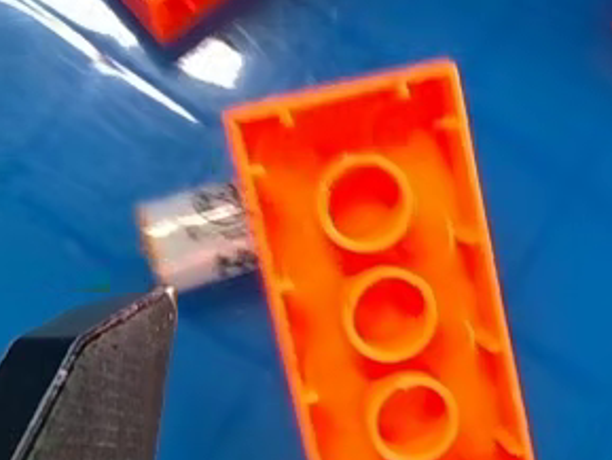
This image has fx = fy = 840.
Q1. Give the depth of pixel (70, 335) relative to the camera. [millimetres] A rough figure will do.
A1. 77 mm

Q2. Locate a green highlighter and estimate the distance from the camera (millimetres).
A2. I'd need a view that shows the green highlighter, and this one doesn't.

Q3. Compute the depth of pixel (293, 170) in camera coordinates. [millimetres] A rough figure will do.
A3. 124 mm

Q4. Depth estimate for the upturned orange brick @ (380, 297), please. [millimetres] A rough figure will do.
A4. 123 mm

